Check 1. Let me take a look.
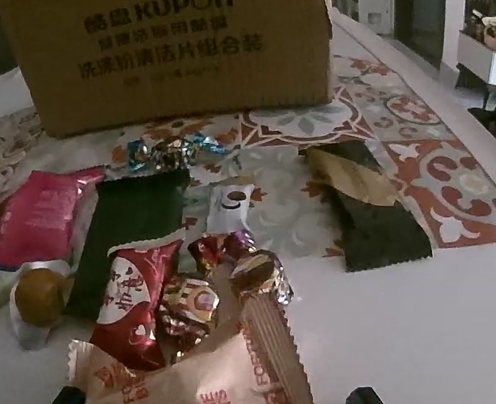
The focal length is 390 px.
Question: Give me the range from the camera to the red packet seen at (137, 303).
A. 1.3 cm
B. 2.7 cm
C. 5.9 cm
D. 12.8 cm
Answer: D. 12.8 cm

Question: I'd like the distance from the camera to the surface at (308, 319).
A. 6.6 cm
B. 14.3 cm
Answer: B. 14.3 cm

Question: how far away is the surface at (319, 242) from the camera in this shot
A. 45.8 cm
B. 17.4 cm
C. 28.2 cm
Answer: B. 17.4 cm

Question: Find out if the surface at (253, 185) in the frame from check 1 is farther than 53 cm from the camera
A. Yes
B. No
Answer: B. No

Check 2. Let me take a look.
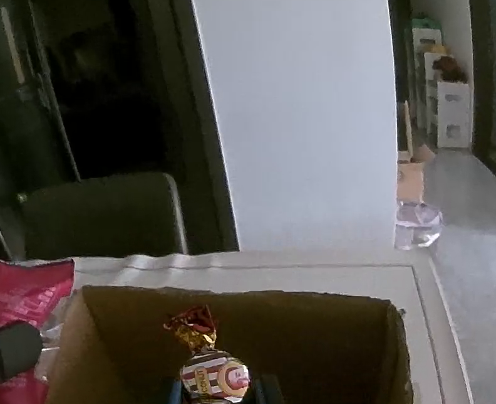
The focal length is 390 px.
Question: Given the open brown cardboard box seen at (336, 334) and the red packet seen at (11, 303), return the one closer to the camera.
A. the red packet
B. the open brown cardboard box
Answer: A. the red packet

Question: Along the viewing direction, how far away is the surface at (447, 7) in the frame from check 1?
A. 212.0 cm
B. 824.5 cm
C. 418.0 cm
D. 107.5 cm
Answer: A. 212.0 cm

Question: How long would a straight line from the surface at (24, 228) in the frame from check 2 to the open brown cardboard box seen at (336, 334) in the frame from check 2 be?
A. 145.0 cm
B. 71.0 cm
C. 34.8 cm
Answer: B. 71.0 cm

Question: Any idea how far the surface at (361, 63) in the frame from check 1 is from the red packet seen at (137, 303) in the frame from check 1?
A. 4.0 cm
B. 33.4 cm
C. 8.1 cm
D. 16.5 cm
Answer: B. 33.4 cm

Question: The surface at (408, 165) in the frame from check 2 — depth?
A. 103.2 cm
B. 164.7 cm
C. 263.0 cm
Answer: B. 164.7 cm

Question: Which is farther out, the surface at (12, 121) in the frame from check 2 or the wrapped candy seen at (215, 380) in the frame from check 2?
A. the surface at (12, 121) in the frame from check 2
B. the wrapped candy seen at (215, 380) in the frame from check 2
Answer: A. the surface at (12, 121) in the frame from check 2

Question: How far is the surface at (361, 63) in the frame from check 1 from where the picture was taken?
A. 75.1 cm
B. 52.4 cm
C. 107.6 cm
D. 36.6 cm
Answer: D. 36.6 cm

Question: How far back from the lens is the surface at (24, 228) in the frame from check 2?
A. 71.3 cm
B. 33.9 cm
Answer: A. 71.3 cm

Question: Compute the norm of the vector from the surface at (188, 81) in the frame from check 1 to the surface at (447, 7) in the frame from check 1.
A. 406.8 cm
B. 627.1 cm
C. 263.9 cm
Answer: C. 263.9 cm

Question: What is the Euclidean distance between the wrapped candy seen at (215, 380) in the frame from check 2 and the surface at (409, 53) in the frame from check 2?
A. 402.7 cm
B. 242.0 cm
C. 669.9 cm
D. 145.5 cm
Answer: A. 402.7 cm

